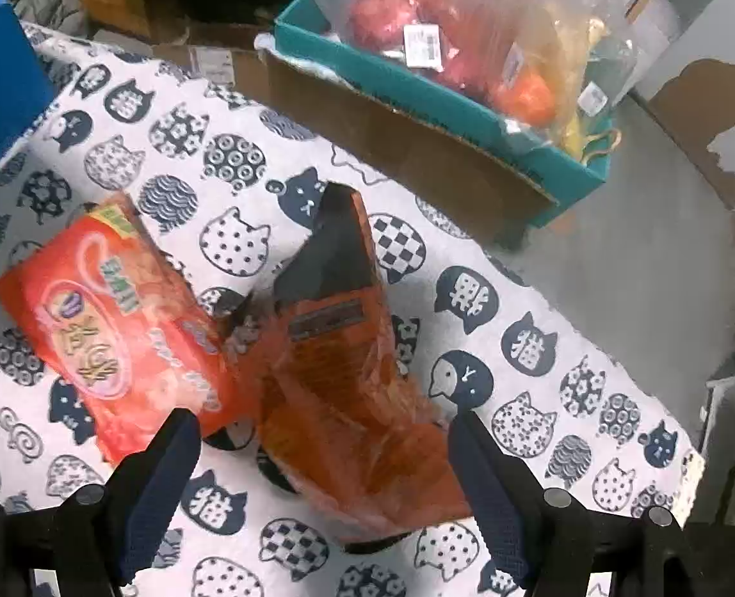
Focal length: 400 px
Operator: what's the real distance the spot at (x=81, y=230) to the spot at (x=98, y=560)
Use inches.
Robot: 7.3 inches
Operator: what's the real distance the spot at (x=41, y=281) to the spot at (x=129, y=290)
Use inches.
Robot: 2.3 inches
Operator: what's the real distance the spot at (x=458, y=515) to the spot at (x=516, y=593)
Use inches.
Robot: 5.3 inches
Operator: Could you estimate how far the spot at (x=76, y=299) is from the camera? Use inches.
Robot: 6.3 inches
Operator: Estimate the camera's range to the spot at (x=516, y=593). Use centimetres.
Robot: 19.3 centimetres
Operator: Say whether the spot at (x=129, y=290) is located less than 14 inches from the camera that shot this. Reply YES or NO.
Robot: YES
